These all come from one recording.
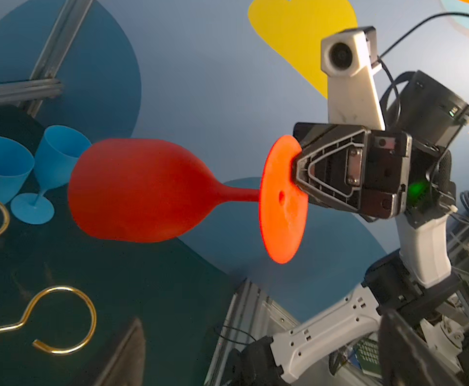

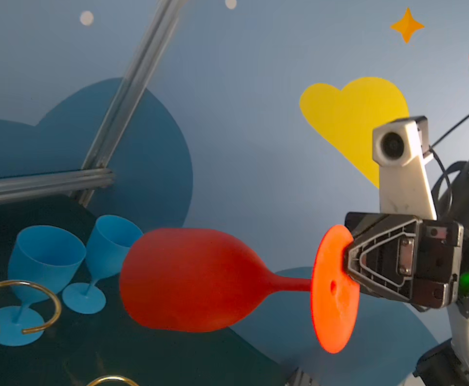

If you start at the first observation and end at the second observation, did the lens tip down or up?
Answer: up
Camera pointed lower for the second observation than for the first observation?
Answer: no
